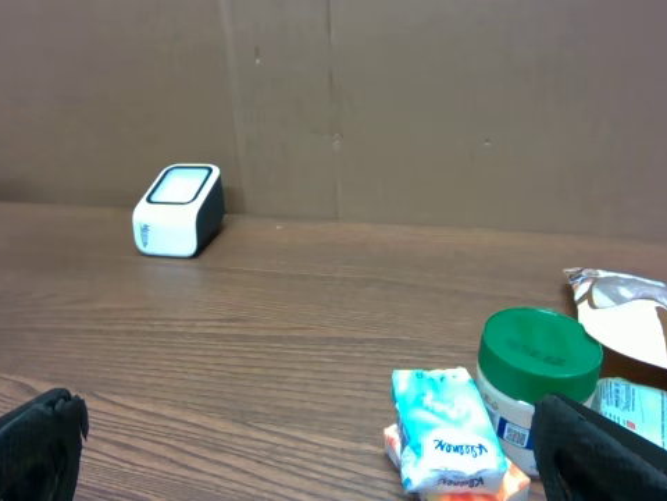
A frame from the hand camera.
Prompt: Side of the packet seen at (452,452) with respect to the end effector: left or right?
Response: Right.

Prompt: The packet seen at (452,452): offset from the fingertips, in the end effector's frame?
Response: Right 7.1 centimeters; down 12.7 centimeters; forward 10.1 centimeters.

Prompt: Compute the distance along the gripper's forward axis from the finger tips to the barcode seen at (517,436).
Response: 12.1 centimeters.

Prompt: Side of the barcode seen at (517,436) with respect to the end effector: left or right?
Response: Right.

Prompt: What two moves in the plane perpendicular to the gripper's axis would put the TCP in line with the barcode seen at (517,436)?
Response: Right 11.6 centimeters; down 13.7 centimeters.

